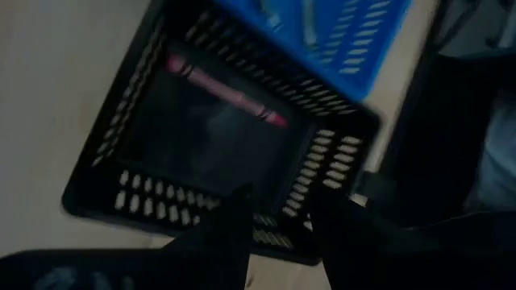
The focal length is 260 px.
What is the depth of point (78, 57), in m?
0.139
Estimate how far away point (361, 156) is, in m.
0.180
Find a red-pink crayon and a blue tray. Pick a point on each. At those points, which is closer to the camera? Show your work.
Red-pink crayon: pixel (178, 67), depth ≈ 16.1 cm
Blue tray: pixel (355, 23), depth ≈ 18.3 cm
Depths: 16.1 < 18.3
Closer: red-pink crayon
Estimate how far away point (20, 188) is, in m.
0.140
